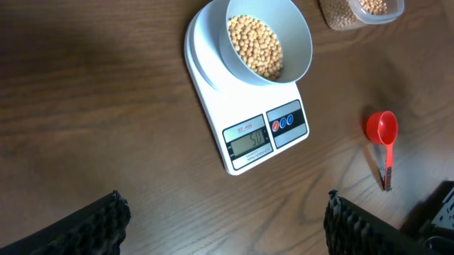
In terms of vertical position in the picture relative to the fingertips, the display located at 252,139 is further up.
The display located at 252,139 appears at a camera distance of 0.31 m.
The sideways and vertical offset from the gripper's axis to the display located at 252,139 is 0.03 m to the right and 0.08 m down.
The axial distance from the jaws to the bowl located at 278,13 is 0.26 m.
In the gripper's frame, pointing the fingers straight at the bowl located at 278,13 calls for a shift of 0.06 m to the right and 0.07 m up.
